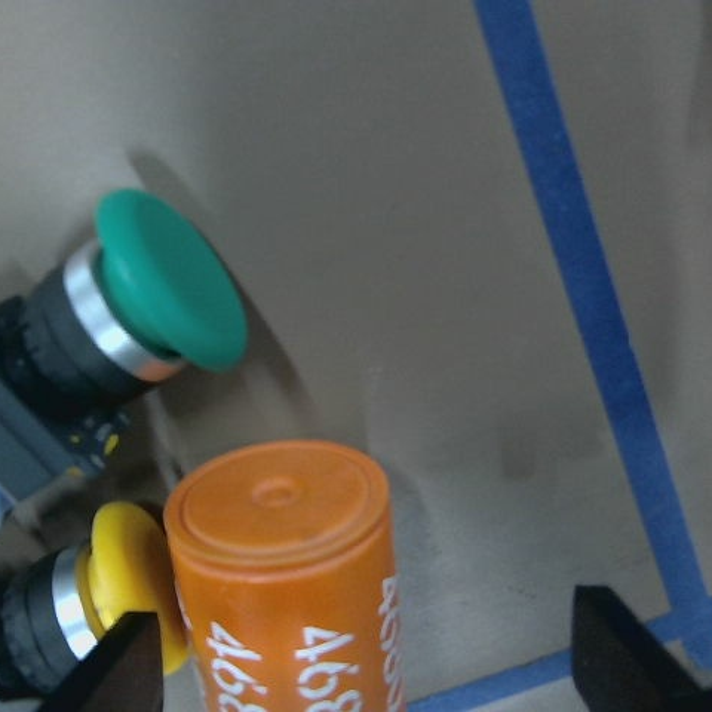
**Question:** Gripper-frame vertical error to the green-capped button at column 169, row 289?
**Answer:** Up by 2.9 in.

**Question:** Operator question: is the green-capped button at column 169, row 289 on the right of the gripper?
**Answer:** No.

